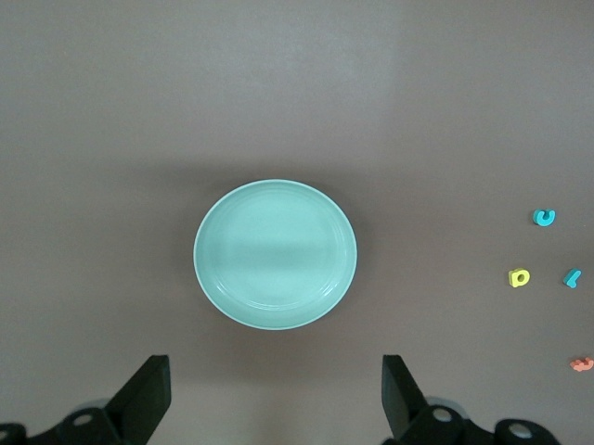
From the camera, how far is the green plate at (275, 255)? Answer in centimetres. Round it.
around 46 cm

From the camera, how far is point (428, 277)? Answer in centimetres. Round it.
around 49 cm

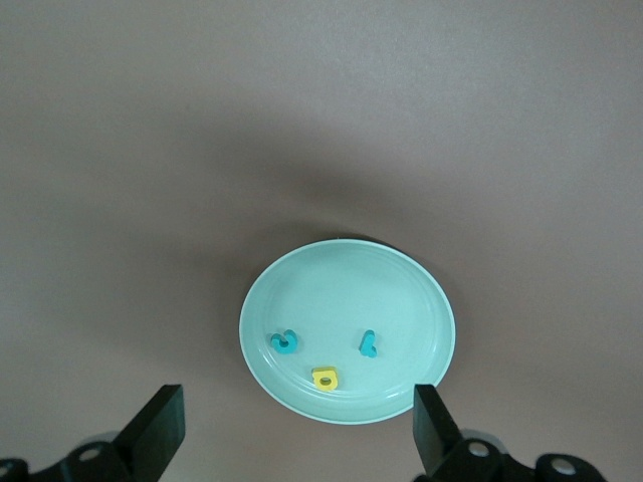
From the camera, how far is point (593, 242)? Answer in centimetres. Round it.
around 34 cm

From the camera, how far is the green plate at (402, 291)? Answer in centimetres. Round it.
around 36 cm

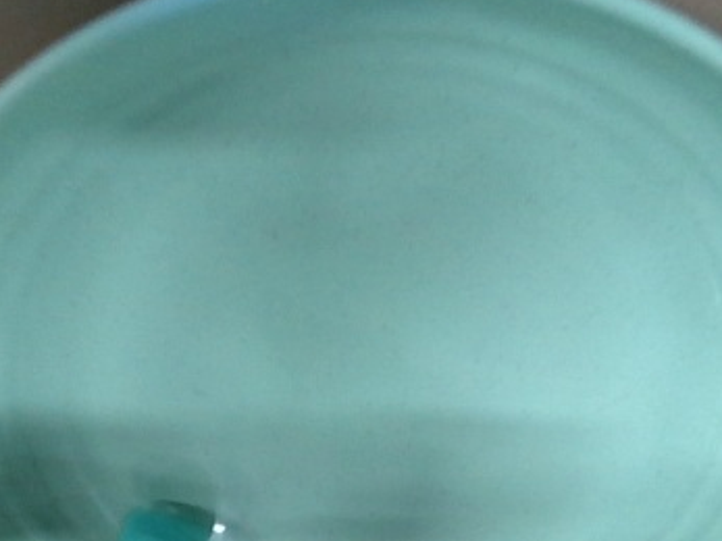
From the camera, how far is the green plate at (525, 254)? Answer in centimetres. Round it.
around 16 cm

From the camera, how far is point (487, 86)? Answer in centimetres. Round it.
around 14 cm

